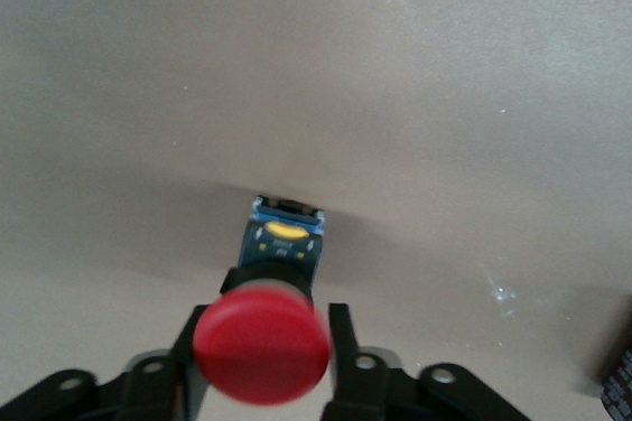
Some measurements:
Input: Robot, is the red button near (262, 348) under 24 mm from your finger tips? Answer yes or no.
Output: no
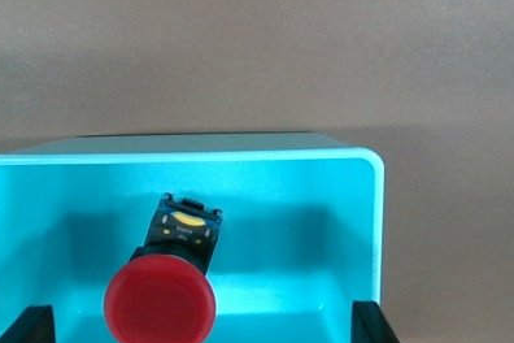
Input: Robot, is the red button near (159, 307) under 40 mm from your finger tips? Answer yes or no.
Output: yes
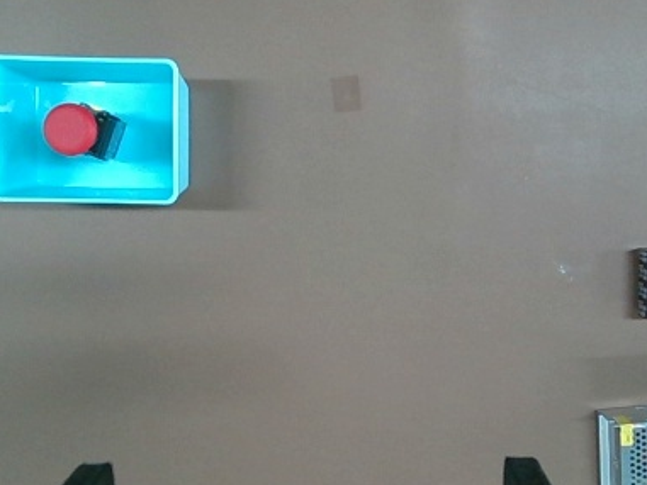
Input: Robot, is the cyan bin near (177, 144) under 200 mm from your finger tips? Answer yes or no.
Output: no
